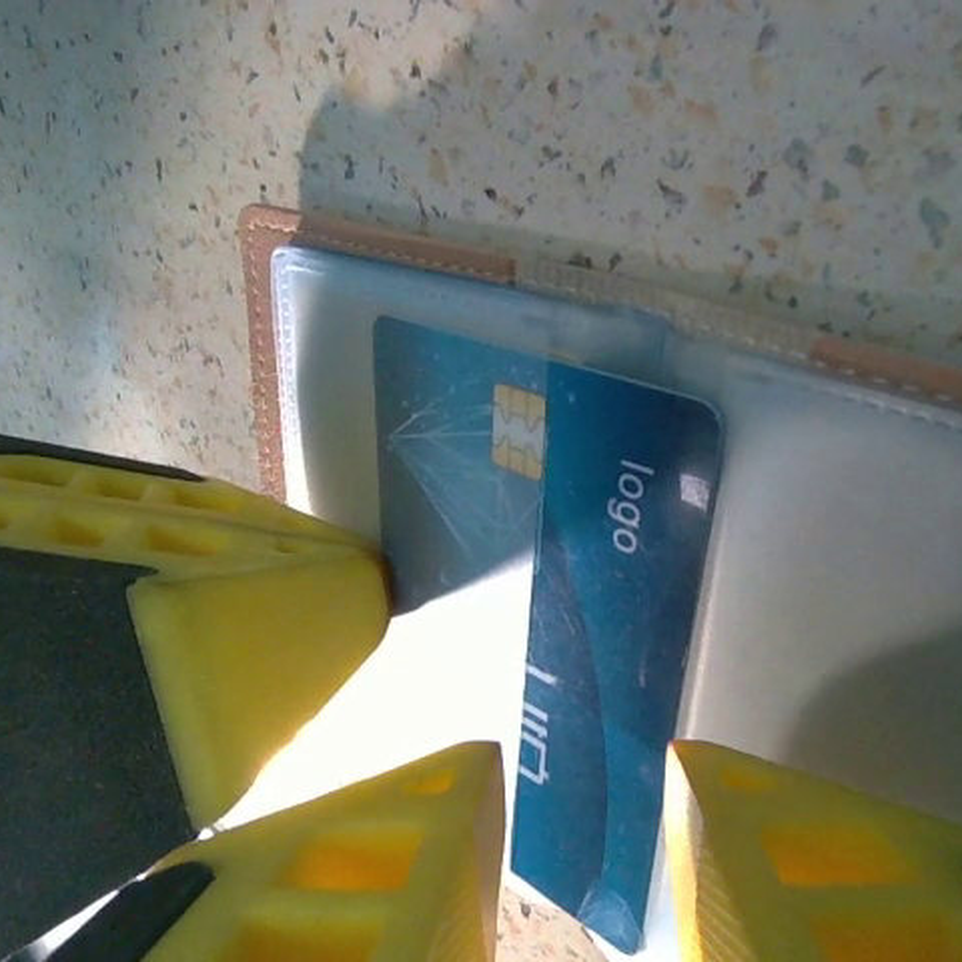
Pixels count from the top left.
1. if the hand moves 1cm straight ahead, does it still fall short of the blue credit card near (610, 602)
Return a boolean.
True
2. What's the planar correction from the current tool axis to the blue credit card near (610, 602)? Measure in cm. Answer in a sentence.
Move 0cm to the right and 1cm up to align with the blue credit card near (610, 602).
